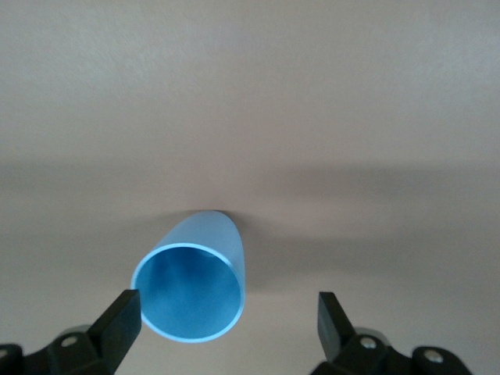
Along the approach direction, how far must the gripper still advance to reach the blue cup? Use a full sentence.
Only counting the approach direction, the blue cup is forward of the fingertip plane by 10.3 centimeters.
aim check on the blue cup, tolerance 4.1 centimeters
No
